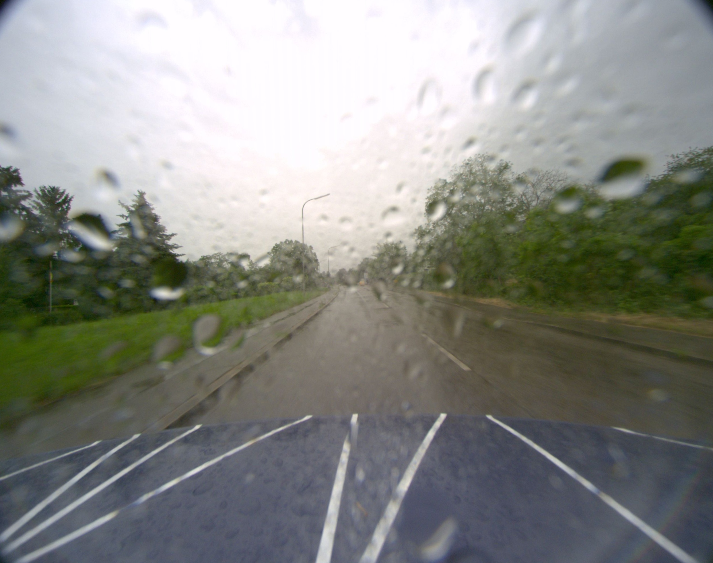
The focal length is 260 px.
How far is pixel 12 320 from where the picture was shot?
1251 centimetres

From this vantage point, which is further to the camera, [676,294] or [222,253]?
[222,253]

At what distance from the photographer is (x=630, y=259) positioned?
9093mm

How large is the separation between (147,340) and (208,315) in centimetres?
537

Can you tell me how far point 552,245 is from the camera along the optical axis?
1443 centimetres

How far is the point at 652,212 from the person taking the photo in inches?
1423

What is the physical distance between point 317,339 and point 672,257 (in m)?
10.7

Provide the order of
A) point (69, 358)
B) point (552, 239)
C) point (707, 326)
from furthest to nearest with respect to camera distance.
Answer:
point (552, 239) > point (707, 326) > point (69, 358)

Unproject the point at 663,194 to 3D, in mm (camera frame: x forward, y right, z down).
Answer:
(34392, 40217, -11419)

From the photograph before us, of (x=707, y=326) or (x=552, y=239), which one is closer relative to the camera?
(x=707, y=326)

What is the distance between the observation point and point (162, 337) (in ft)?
21.1

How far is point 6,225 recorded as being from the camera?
26.7 meters

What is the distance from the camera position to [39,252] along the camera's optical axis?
2726cm

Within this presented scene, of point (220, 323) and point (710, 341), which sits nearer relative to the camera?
point (710, 341)

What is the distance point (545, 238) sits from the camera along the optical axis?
1263cm

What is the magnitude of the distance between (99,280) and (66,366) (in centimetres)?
1860

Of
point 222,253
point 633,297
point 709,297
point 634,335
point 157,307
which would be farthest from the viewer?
point 222,253

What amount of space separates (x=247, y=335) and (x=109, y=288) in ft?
57.1

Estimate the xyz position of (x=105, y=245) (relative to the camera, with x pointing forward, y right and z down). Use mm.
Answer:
(18691, -18004, -2562)

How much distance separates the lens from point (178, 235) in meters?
22.0

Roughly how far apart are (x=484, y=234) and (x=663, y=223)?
34.5 meters

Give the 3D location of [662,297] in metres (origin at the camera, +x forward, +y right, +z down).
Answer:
(8.10, 9.46, 0.49)

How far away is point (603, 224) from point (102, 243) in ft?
96.7
